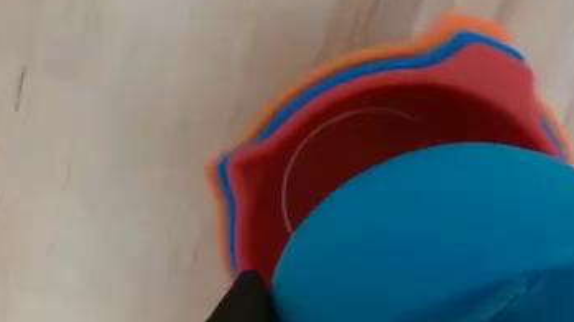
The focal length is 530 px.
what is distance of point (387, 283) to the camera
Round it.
8 cm
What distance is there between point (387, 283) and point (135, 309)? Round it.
13 cm
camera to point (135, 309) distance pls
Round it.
19 cm
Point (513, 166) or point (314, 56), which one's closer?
point (513, 166)
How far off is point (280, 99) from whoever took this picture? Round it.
18 cm
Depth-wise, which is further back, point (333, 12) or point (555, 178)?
point (333, 12)
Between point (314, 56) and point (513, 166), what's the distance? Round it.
9 cm
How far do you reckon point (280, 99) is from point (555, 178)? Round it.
10 cm
